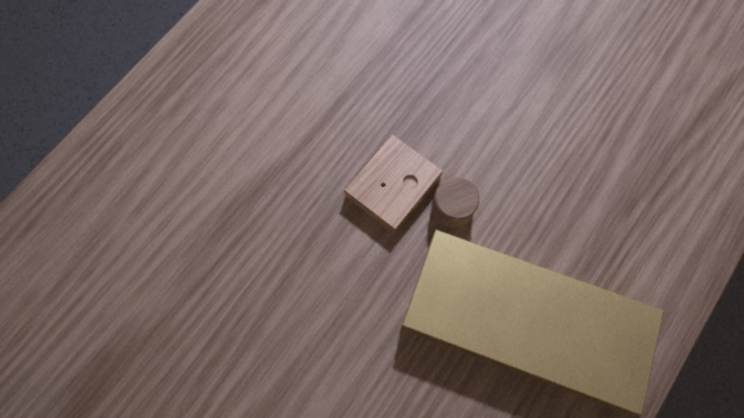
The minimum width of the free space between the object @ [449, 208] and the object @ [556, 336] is 14 mm.
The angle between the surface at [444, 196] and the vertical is 90°.
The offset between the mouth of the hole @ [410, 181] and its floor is 3 mm.
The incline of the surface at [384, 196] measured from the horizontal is 0°.
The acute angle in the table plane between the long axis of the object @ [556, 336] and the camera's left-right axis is 20°.
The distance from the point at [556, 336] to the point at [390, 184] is 194 mm.
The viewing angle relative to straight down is 17°.
